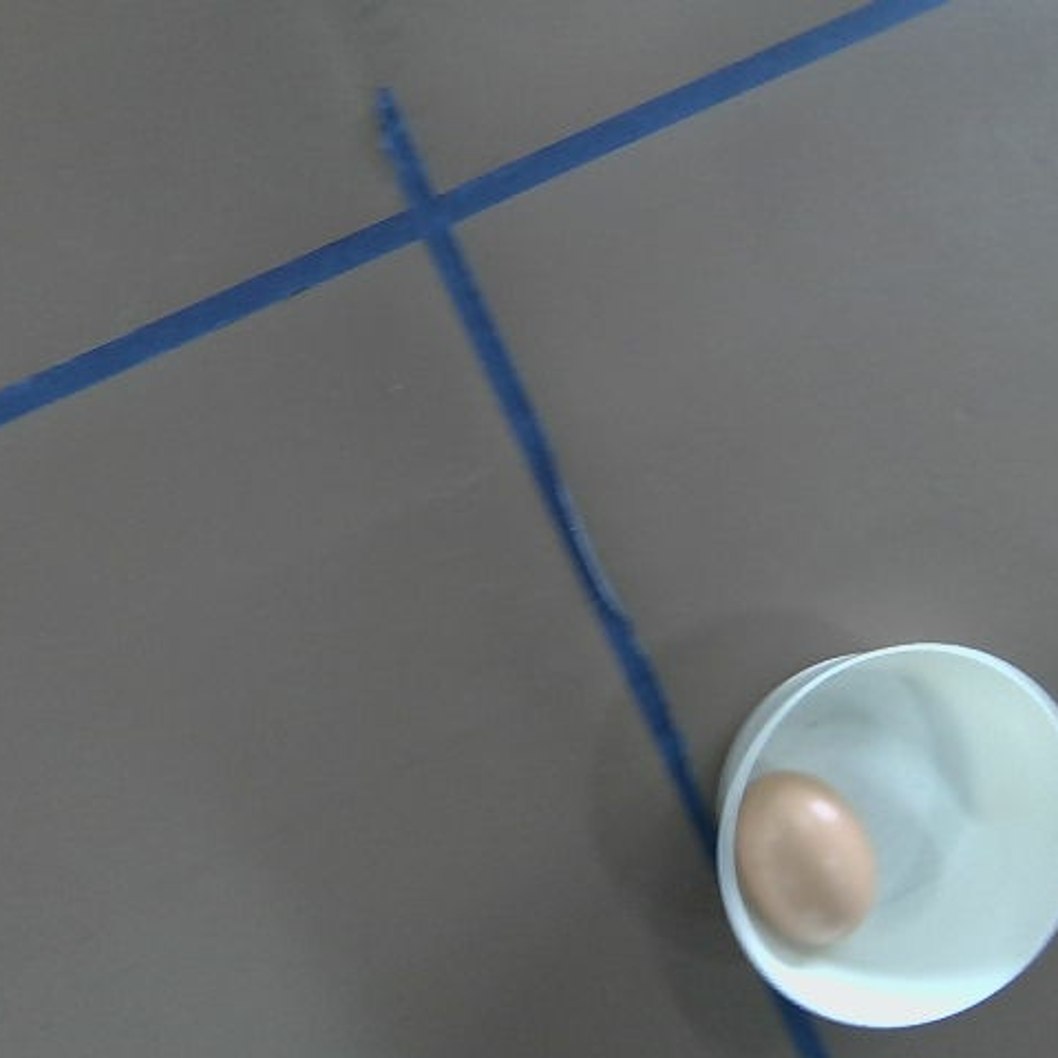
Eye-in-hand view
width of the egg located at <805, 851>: 0.045 meters
